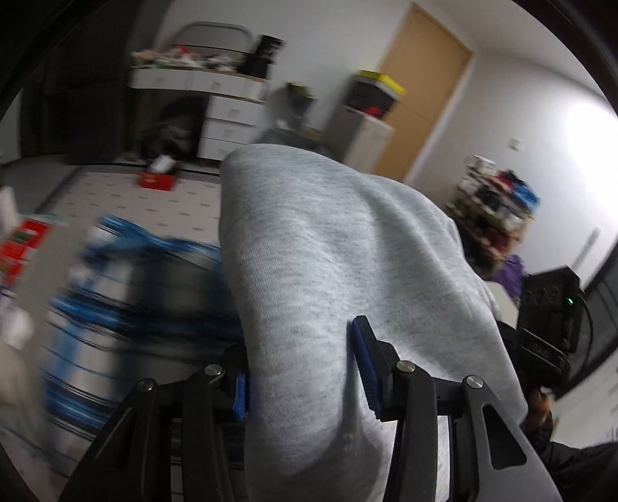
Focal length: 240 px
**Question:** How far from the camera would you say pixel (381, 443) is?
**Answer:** 3.1 inches

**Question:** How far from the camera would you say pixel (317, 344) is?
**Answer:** 3.7 inches

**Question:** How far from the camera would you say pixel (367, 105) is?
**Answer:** 57.6 inches

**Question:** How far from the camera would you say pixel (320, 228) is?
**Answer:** 5.5 inches

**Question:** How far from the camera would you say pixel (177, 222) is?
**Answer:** 41.1 inches

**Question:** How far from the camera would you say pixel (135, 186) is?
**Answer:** 43.7 inches

